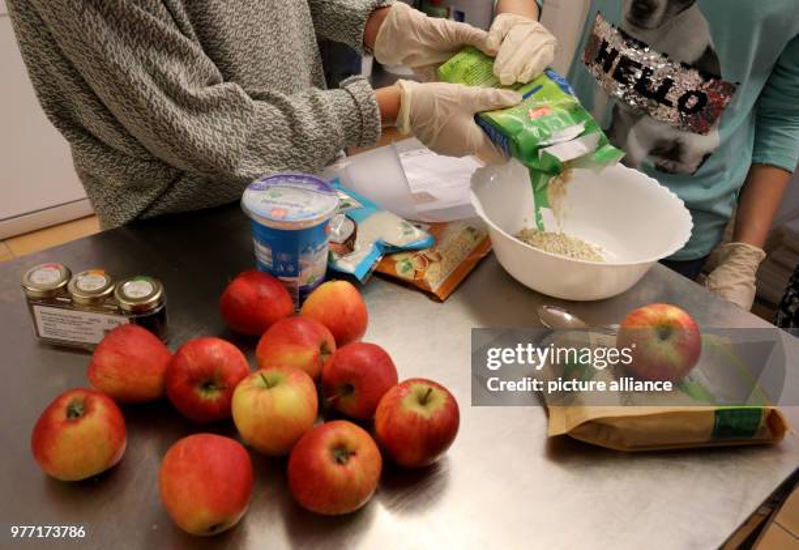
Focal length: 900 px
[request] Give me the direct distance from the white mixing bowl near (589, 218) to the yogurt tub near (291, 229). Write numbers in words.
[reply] three hundred ninety-six millimetres
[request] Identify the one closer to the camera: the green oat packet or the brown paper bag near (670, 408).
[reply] the brown paper bag
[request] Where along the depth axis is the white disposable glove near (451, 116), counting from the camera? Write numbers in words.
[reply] nine hundred seventy-four millimetres
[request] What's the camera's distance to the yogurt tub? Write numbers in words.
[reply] eight hundred twelve millimetres
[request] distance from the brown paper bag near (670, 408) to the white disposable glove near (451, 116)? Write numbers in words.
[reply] three hundred ninety-four millimetres
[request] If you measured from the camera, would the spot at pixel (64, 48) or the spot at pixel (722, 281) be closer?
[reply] the spot at pixel (64, 48)
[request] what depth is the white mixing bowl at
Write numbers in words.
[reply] one thousand forty-five millimetres
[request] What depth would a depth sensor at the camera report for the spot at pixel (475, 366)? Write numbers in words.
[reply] eight hundred forty-six millimetres
